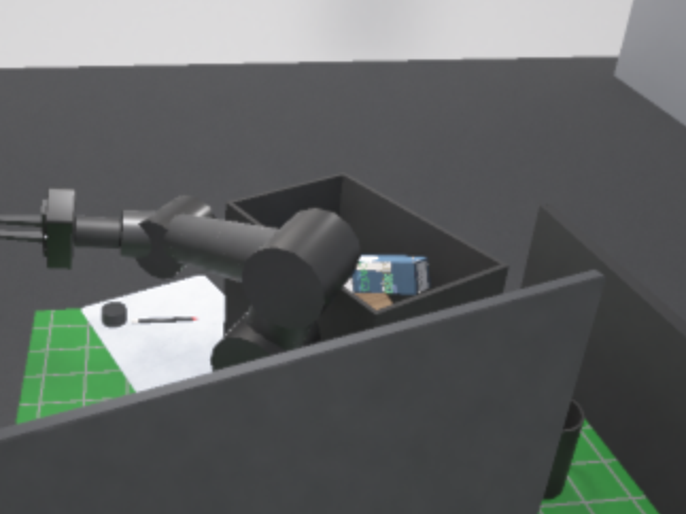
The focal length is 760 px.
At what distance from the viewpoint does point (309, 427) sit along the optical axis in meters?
0.359

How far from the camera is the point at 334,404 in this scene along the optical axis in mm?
361

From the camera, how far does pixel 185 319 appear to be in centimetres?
111.8

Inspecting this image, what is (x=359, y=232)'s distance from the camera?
1106 millimetres

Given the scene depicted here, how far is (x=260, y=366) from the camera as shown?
1.075ft

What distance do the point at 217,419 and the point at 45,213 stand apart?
0.626 meters

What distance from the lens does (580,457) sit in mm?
977

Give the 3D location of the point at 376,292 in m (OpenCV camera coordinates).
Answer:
(0.039, 0.045, 0.978)

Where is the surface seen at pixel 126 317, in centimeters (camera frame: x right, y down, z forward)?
(-32.3, 9.4, 110.0)

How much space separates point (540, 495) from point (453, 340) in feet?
0.565

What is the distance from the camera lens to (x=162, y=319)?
43.70 inches

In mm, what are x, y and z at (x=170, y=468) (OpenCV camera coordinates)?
(-75, 92, 325)

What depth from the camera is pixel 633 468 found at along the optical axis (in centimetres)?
108.1

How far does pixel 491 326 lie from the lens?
1.295ft
